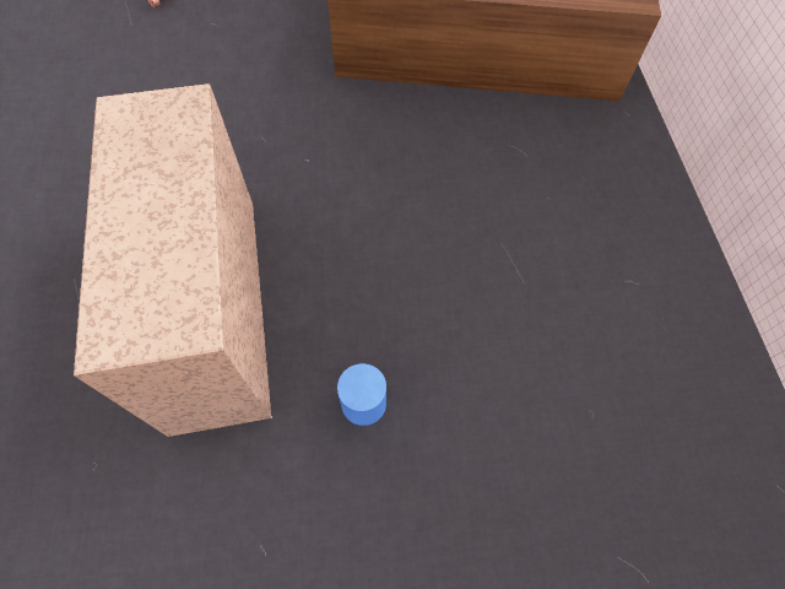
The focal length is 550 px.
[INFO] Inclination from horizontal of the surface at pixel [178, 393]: 90°
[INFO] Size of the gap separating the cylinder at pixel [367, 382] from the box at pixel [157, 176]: 3.5 cm
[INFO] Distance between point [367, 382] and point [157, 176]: 12.7 cm
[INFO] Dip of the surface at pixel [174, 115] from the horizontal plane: 0°
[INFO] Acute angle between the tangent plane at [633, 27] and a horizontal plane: 90°
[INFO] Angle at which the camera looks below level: 63°
